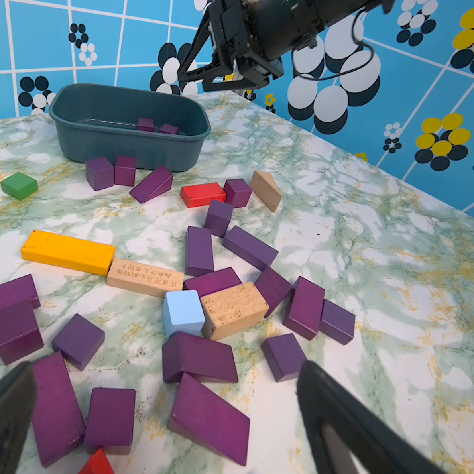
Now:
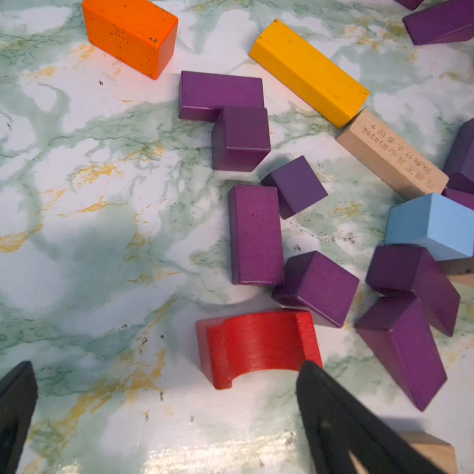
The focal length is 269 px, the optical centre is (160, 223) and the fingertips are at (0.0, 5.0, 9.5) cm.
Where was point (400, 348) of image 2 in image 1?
[191, 425]
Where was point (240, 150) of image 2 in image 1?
[10, 341]
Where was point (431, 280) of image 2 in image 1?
[197, 351]
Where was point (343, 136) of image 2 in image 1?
[109, 281]
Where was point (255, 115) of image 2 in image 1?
[21, 307]
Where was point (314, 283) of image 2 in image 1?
[98, 418]
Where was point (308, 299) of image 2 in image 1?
[96, 437]
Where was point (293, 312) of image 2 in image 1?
[88, 459]
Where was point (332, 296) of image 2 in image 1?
[116, 420]
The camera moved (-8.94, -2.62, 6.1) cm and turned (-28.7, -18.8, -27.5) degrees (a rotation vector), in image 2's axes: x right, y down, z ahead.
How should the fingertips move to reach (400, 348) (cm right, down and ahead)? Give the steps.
Match in image 1: (191, 425)
Lens distortion: small
With the camera's turn undone = (191, 425) rotated by (28.7, 18.8, 27.5) degrees = (214, 281)
Disparity in x = 214 − 400 = -186 px
Pixels from centre = 214 − 160 = 54 px
Depth = (focal length × move right − pixels from centre × move ahead) / disparity = (269 × (-8.94) − 54 × 6.1) / (-186) = (-2404.86 − 329.4) / (-186) = -2734.26 / (-186) = 14.7 cm
Right of the camera ≈ 13.1 cm
Down from the camera ≈ 6.5 cm
From the fingertips = (right, down, depth) − fingertips = (13.1, 6.5, 14.7) − (0.0, 5.0, 9.5) = (13.1, 1.5, 5.2) cm
If I closed now, would that point be between the fingertips? no
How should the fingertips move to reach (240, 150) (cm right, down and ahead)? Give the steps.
Match in image 1: (10, 341)
Lens distortion: small
With the camera's turn undone = (10, 341) rotated by (28.7, 18.8, 27.5) degrees = (111, 148)
Disparity in x = 111 − 240 = -129 px
Pixels from centre = 111 − 160 = -49 px
Depth = (focal length × move right − pixels from centre × move ahead) / disparity = (269 × (-8.94) − (-49) × 6.1) / (-129) = (-2404.86 − (-298.9)) / (-129) = -2105.96 / (-129) = 16.3 cm
Right of the camera ≈ 4.8 cm
Down from the camera ≈ -4.1 cm
From the fingertips = (right, down, depth) − fingertips = (4.8, -4.1, 16.3) − (0.0, 5.0, 9.5) = (4.8, -9.1, 6.8) cm
If I closed now, would that point be between the fingertips? no
